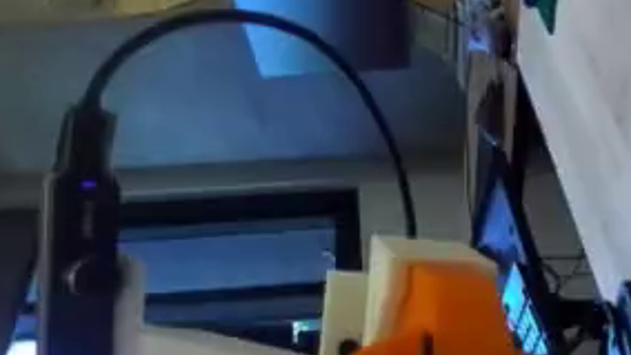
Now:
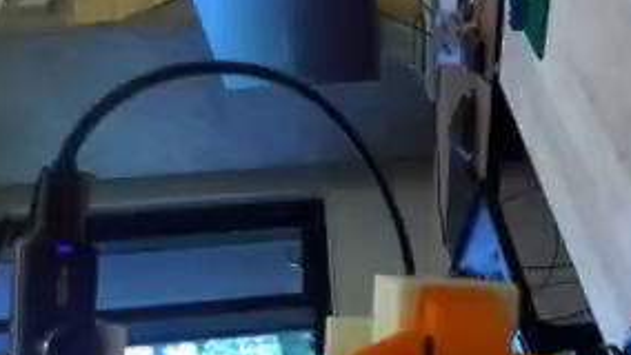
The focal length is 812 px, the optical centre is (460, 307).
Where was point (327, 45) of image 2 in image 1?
[360, 33]
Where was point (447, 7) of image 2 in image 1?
out of view
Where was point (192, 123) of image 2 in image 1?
[230, 112]
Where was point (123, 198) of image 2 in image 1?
[162, 186]
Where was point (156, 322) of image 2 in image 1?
[196, 307]
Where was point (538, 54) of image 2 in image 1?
[549, 28]
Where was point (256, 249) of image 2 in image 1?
[291, 237]
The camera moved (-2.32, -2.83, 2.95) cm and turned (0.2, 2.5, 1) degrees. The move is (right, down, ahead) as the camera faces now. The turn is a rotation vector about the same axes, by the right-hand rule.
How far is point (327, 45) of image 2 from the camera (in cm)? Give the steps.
Same point in image 1: (360, 33)
Lens distortion: small
With the camera's turn undone = (360, 33) rotated by (-0.2, -2.5, -1) degrees = (319, 36)
Shift in y = 36 − 45 = -9 px, too small to triangulate
Estimated depth ≈ 181.8 cm
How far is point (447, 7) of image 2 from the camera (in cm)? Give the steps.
Same point in image 1: out of view, so can't triangulate
Estimated depth ≈ 171.3 cm
